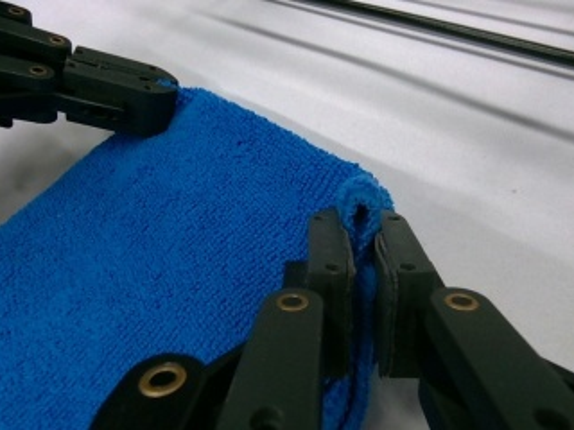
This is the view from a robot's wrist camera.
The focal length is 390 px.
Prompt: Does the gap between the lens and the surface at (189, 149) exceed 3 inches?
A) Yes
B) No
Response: A)

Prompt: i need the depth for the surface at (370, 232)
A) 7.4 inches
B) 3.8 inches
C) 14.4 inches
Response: B)

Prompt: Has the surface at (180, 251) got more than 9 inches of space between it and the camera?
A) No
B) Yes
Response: A)

